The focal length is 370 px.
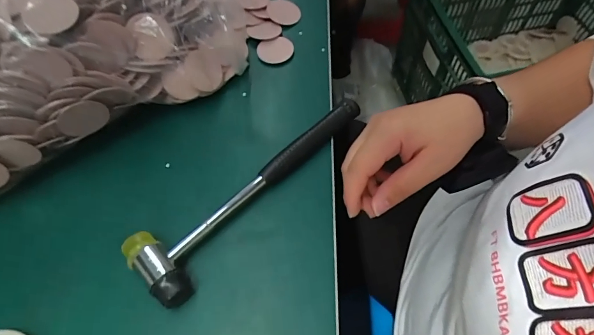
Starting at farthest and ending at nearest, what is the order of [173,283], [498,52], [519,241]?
1. [498,52]
2. [173,283]
3. [519,241]

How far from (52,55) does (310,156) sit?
0.241 meters

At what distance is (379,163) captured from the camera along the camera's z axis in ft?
0.994

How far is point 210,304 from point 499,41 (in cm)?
134.5

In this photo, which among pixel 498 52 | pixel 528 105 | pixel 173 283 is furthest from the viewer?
pixel 498 52

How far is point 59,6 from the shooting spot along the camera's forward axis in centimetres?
32.0

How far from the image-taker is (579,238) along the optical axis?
223mm

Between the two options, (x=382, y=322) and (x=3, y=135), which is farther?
(x=382, y=322)

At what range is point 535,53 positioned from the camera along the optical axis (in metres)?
1.183

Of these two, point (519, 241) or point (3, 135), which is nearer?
point (519, 241)

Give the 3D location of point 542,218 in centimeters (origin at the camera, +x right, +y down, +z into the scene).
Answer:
(16.0, 3.3, 24.2)

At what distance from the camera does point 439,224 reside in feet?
1.450

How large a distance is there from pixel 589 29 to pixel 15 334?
161.6cm

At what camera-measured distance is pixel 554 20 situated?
127.2 centimetres

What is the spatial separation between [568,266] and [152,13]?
15.54 inches

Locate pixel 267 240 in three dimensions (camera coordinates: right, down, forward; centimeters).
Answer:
(-2.7, 6.6, 33.8)

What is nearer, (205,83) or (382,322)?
(205,83)

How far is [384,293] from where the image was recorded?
51.8cm

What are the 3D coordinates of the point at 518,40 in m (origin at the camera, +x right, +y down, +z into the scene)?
(0.751, -0.430, 1.257)

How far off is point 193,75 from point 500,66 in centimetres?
123.0

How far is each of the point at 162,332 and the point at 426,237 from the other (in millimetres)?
300

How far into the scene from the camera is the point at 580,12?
1.210 meters

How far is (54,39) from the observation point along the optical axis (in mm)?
314
